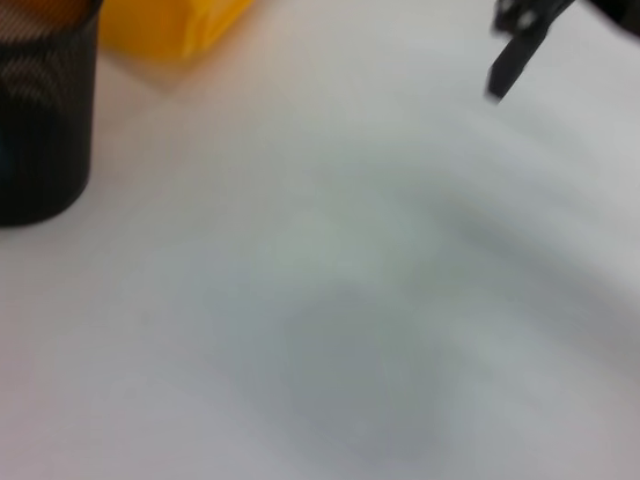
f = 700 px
> How much is the distance from the point at (419,221) to the point at (512,104)?
(A) 7.4cm
(B) 14.2cm
B
> How much is the distance from the point at (190,294) to the point at (574,301)?
(A) 12.0cm
(B) 20.1cm
(C) 56.0cm
(D) 33.5cm
B
> How much is the distance from the point at (322,308) to the point at (61,371)?
(A) 11.6cm
(B) 7.6cm
A
